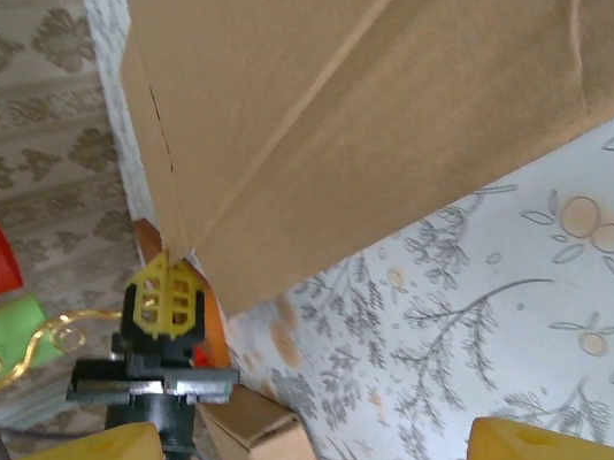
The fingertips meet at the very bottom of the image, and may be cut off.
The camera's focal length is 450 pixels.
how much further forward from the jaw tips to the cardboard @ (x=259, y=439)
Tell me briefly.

Close to 8.6 inches.

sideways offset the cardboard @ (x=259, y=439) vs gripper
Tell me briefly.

About 1.7 inches to the left.

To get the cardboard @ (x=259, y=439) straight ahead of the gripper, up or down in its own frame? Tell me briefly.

Shift down.

